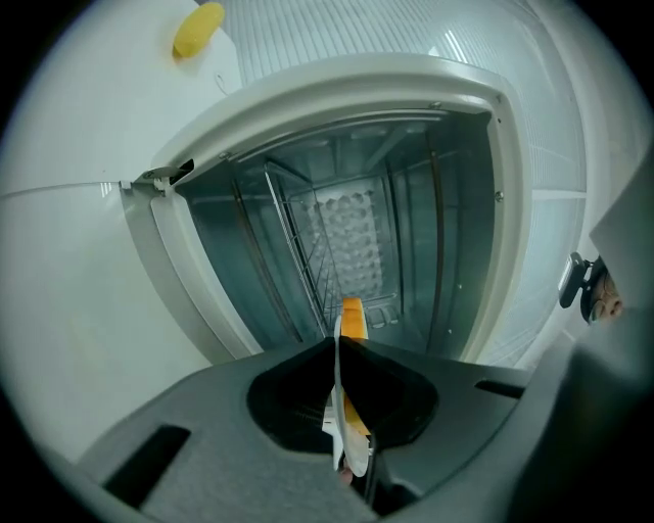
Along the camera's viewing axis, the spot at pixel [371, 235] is 32.2 centimeters out.
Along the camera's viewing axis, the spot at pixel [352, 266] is 35.4 centimeters out.
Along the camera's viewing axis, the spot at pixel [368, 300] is 38.0 centimeters out.
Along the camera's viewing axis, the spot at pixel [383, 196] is 28.3 centimeters out.
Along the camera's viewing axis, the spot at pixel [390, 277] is 35.7 centimeters out.
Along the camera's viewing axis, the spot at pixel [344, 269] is 35.8 centimeters out.
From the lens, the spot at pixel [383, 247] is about 33.0 centimeters away.
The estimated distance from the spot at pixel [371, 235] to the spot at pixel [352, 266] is 8.3 centimeters.
